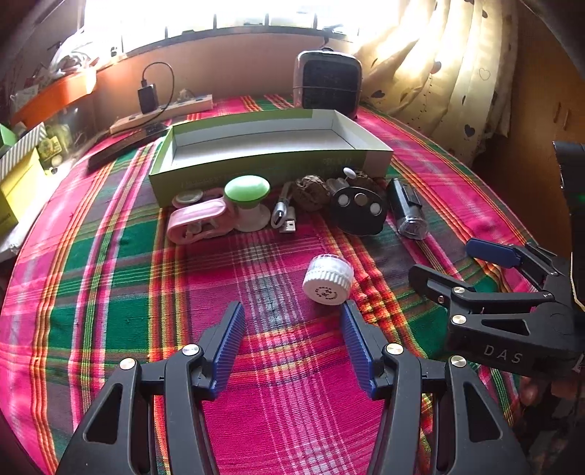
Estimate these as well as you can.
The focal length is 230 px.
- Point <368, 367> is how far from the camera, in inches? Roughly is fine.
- I'd estimate 3 inches.
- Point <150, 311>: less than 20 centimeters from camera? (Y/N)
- Y.
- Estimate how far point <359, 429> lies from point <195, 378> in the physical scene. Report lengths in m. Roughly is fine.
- ~0.08 meters
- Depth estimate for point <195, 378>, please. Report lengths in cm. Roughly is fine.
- Roughly 6 centimeters from the viewpoint.
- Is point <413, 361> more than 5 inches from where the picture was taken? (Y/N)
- N.
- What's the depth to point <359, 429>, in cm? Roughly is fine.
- 8 centimeters from the camera.
